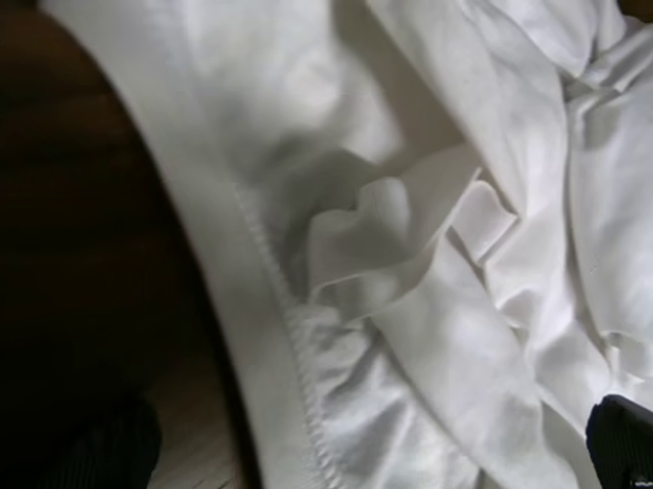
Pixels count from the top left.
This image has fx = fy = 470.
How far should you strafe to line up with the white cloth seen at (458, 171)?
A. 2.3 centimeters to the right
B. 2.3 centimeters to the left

A.

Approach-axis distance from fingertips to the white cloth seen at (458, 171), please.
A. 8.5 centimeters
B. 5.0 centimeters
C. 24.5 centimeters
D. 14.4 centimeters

B.

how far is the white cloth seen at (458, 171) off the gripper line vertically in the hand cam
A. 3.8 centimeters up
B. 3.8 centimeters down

A.

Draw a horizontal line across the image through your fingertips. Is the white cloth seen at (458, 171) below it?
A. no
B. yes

A.

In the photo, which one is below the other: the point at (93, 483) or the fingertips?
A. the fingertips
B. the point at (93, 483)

B.

